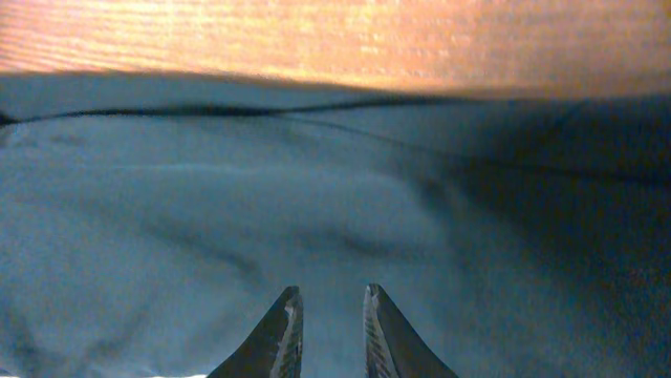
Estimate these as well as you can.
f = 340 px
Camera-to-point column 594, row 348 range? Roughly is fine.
~13 centimeters.
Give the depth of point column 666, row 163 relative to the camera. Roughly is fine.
~12 centimeters.
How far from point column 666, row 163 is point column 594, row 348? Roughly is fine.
~7 centimeters.
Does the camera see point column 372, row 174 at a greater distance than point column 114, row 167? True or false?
False.
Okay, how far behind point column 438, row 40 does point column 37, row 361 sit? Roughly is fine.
~10 centimeters.
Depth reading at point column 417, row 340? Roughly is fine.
~6 centimeters.
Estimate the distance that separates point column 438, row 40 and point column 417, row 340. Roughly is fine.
~13 centimeters.
